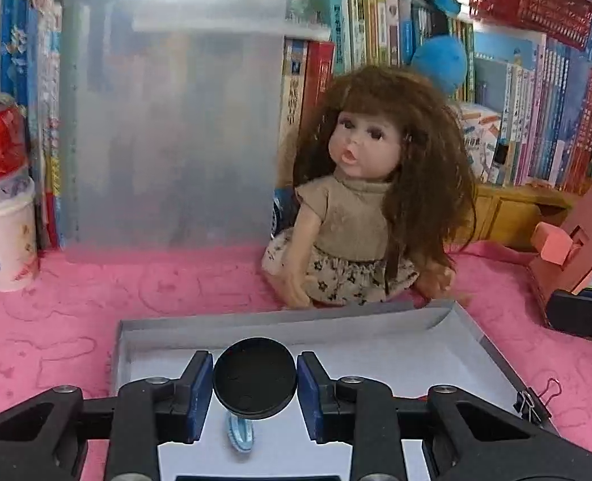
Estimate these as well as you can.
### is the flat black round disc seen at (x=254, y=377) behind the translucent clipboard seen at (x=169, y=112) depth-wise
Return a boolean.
False

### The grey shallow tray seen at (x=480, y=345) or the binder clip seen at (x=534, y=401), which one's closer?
The binder clip.

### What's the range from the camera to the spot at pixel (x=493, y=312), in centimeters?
Approx. 43.9 cm.

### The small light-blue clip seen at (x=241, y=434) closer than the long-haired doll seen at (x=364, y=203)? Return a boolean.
True

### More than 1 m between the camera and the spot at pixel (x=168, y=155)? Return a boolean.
False

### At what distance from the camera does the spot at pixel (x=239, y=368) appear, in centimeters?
Approx. 15.9 cm.

